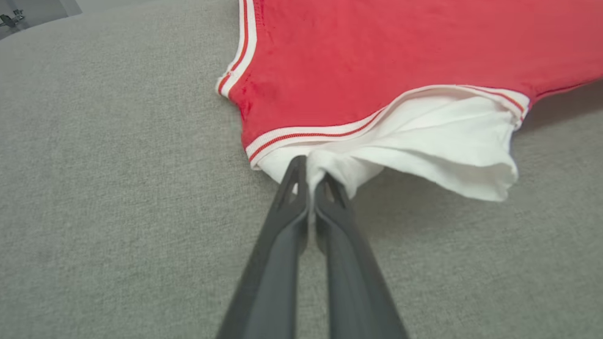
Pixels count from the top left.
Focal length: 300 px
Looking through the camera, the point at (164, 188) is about 18.5 cm away.
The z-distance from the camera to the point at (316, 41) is 25.3 cm.
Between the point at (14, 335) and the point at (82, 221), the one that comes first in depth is the point at (14, 335).
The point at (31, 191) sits 18.8 cm from the camera.
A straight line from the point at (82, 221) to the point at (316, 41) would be 21.7 cm long.
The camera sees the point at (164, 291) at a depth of 15.5 cm.
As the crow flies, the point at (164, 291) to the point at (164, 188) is 6.0 cm.
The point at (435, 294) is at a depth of 15.4 cm.
